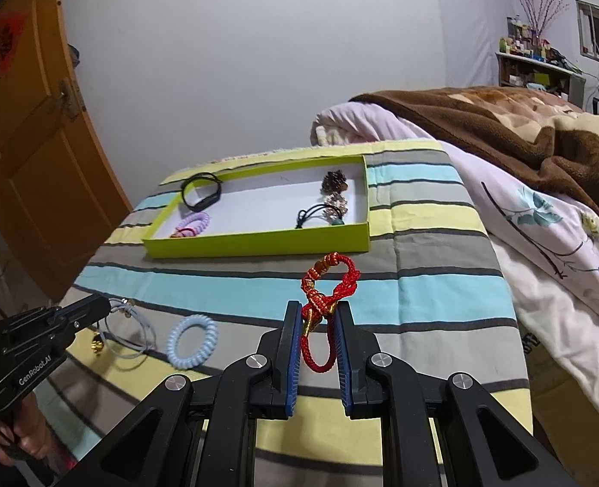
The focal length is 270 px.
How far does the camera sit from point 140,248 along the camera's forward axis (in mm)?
352

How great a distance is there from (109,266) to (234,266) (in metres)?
0.239

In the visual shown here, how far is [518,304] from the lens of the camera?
0.897 ft

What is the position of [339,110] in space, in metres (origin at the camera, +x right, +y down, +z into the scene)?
(0.108, -0.367, 0.661)

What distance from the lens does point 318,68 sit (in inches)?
46.20

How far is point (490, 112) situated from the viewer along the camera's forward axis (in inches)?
19.62

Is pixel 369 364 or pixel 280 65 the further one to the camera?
pixel 280 65

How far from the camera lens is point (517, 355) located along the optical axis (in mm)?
128

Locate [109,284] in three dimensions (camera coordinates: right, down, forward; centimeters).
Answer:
(-27.2, 5.8, 30.3)

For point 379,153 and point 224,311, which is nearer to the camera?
point 224,311

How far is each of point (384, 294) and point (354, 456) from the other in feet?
0.420

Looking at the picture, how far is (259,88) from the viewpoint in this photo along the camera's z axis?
1167 millimetres

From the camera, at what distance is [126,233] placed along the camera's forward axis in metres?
0.401

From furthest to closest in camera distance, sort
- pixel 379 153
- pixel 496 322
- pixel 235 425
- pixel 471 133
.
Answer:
1. pixel 471 133
2. pixel 379 153
3. pixel 496 322
4. pixel 235 425

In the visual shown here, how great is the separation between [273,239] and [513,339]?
0.743 ft

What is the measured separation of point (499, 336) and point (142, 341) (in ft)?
1.038

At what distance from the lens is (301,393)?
16.0cm

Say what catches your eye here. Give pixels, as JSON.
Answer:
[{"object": "orange wooden door", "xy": [25, 148]}, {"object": "red knotted cord bracelet", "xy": [328, 284]}, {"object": "pale grey-blue cord hair tie", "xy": [130, 335]}]
